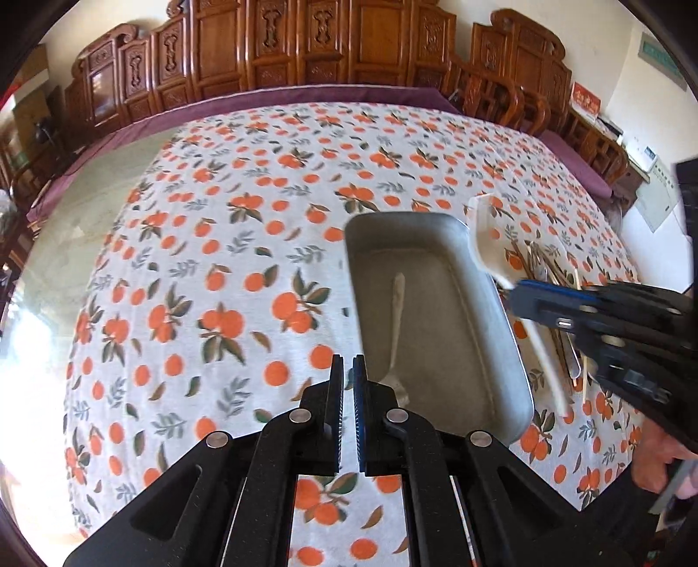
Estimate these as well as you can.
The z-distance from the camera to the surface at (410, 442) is 6.7 cm.
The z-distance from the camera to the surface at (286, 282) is 25.5 cm.
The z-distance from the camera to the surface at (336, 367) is 11.2 cm.
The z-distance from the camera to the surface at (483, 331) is 22.5 cm.
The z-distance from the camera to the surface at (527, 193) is 37.8 cm.
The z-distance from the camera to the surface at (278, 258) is 26.9 cm.
